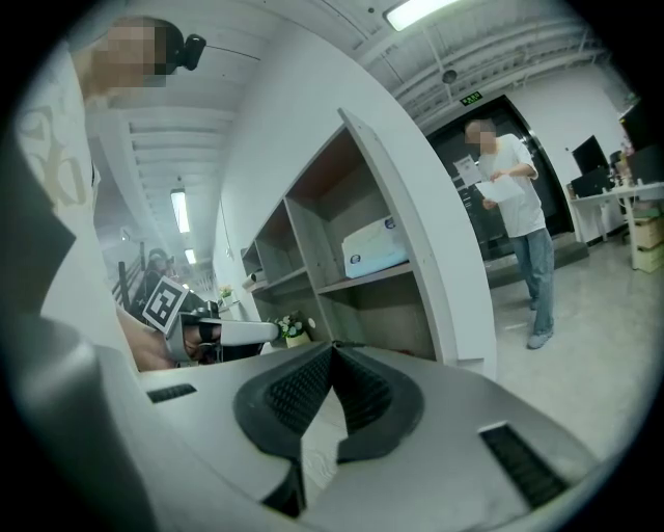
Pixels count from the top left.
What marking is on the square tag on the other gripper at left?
It has a black-and-white square fiducial-style pattern.

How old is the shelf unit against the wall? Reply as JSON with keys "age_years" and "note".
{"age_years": null, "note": "can't tell the shelf's age from a photo"}

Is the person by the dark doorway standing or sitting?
standing

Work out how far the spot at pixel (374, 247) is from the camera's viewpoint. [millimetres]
The camera is separated from the spot at pixel (374, 247) by 297 mm.

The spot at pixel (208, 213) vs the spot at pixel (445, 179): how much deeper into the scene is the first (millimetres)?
The front-to-back separation from the spot at pixel (445, 179) back to the spot at pixel (208, 213) is 1995 mm.

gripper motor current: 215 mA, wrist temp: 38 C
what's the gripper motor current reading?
215 mA

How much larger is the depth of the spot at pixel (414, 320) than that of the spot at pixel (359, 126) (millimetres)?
How much farther the spot at pixel (414, 320) is than the spot at pixel (359, 126) from the camera: 109 mm.

